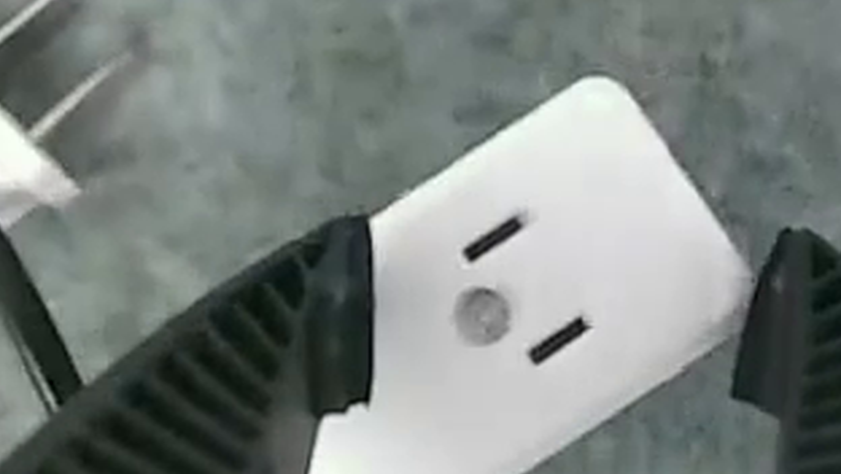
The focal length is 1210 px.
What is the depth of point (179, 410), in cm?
9.6
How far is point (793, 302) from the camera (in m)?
0.11
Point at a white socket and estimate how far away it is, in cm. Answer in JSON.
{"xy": [521, 337], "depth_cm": 12.2}
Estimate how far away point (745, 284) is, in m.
0.12
